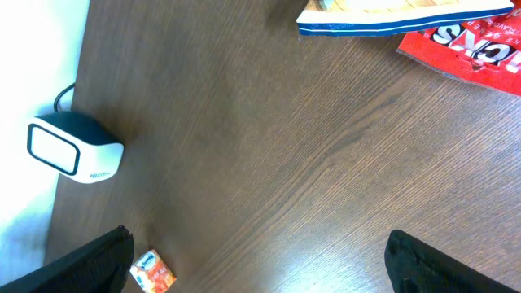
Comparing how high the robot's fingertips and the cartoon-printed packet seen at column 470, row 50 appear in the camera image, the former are lower.
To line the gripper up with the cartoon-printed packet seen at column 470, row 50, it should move 16 cm to the right and 6 cm up.
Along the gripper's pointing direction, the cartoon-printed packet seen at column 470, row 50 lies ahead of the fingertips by 14 cm.
